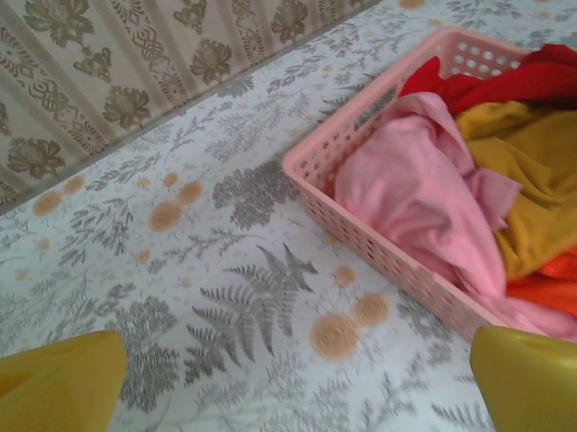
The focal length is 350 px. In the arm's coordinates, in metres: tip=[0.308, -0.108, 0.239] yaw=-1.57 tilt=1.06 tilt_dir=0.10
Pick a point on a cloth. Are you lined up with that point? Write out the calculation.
Cloth: at (524, 143)
Spot straight below the gripper: (348, 417)
Offset right in the picture ≈ 0.143 m
Offset up in the picture ≈ 0.153 m
Picture right, in the arm's axes = (cos(yaw), sin(yaw)) = (cos(-1.57), sin(-1.57)) = (0.001, -1.000)
Picture up, in the arm's axes = (-sin(yaw), cos(yaw)) = (1.000, 0.001)
Move = offset right × picture right + offset up × picture up = 0.143 × (0.001, -1.000) + 0.153 × (1.000, 0.001) = (0.153, -0.143) m
Goal = tip + move = (0.308, -0.108) + (0.153, -0.143) = (0.461, -0.251) m
Length of the move = √(0.153² + (-0.143)²) = 0.209 m
Lined up (within 0.02 m)? 0.209 ≥ 0.02, so no
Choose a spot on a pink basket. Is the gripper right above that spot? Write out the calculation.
Pink basket: at (470, 53)
Spot straight below the gripper: (348, 417)
Offset right in the picture ≈ 0.167 m
Offset up in the picture ≈ 0.328 m
Picture right, in the arm's axes = (cos(yaw), sin(yaw)) = (cos(-1.57), sin(-1.57)) = (0.001, -1.000)
Picture up, in the arm's axes = (-sin(yaw), cos(yaw)) = (1.000, 0.001)
Move = offset right × picture right + offset up × picture up = 0.167 × (0.001, -1.000) + 0.328 × (1.000, 0.001) = (0.328, -0.167) m
Goal = tip + move = (0.308, -0.108) + (0.328, -0.167) = (0.636, -0.275) m
Length of the move = √(0.328² + (-0.167)²) = 0.368 m
Lined up (within 0.02 m)? 0.368 ≥ 0.02, so no
